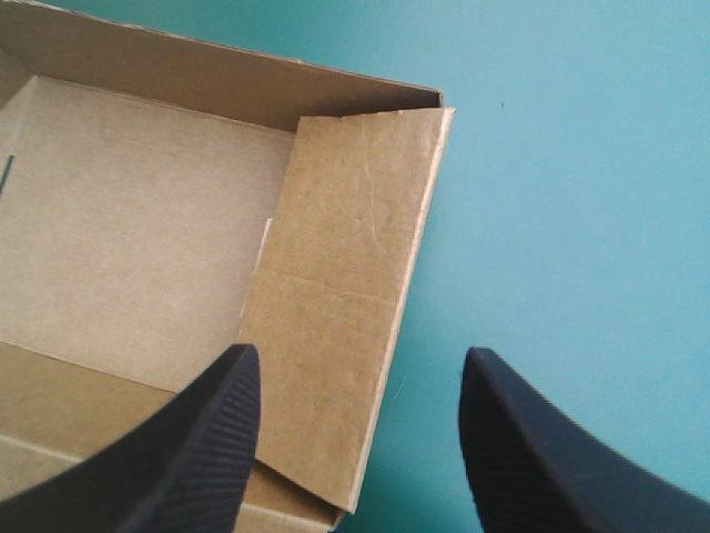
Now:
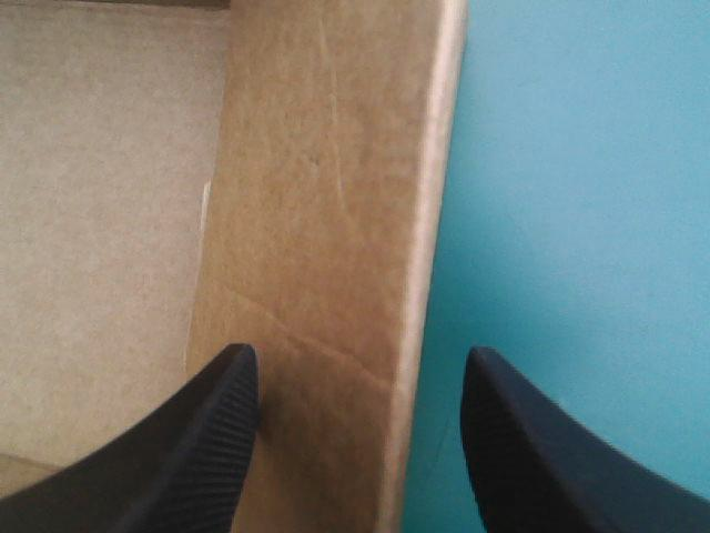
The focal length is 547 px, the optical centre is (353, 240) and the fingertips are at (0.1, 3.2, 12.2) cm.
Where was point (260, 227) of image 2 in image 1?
[315, 244]
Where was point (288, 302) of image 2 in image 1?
[336, 278]
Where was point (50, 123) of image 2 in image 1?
[187, 181]
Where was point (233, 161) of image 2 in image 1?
[294, 210]
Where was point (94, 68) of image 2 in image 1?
[222, 154]
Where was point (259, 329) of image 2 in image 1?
[312, 292]
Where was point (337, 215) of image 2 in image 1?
[371, 241]
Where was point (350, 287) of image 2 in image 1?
[377, 270]
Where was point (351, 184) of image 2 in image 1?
[380, 230]
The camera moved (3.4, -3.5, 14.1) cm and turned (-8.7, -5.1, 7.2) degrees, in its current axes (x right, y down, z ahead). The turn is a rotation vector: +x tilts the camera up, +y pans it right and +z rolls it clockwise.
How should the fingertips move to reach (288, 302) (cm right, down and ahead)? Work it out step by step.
Same point in image 1: (336, 278)
Lens distortion: small
Corrected for the turn = (336, 278) rotated by (8.7, 5.1, -7.2) degrees = (384, 194)
Disparity in y = 194 - 302 = -108 px
Pixels from centre = 194 - 240 = -46 px
Depth = (focal length * move down - pixels from centre * move ahead) / disparity = (547 * (-3.5) - (-46) * 14.1) / (-108) = (-1914.5 - (-648.6)) / (-108) = -1265.9 / (-108) = 11.7 cm
Right of the camera = (x - centre x) * depth / focal length = (288 - 353) * 11.7 / 547 = -1.4 cm
Down from the camera = (y - centre y) * depth / focal length = (302 - 240) * 11.7 / 547 = 1.3 cm
From the fingertips = (right, down, depth) - fingertips = (-1.4, 1.3, 11.7) - (0.1, 3.2, 12.2) = (-1.5, -1.9, -0.5) cm
Between the fingers? no
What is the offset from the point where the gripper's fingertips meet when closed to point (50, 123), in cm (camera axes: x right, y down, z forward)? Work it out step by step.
Same point in image 1: (187, 181)
Lens distortion: small
Corrected for the turn = (187, 181) rotated by (8.7, 5.1, -7.2) degrees = (224, 116)
Disparity in x = 224 - 50 = 174 px
Pixels from centre = 224 - 353 = -129 px
Depth = (focal length * move right - pixels from centre * move ahead) / disparity = (547 * 3.4 - (-129) * 14.1) / 174 = (1859.8 - (-1818.9)) / 174 = 3678.7 / 174 = 21.1 cm
Right of the camera = (x - centre x) * depth / focal length = (50 - 353) * 21.1 / 547 = -11.7 cm
Down from the camera = (y - centre y) * depth / focal length = (123 - 240) * 21.1 / 547 = -4.5 cm
From the fingertips = (right, down, depth) - fingertips = (-11.7, -4.5, 21.1) - (0.1, 3.2, 12.2) = (-11.8, -7.7, 8.9) cm
Between the fingers? no
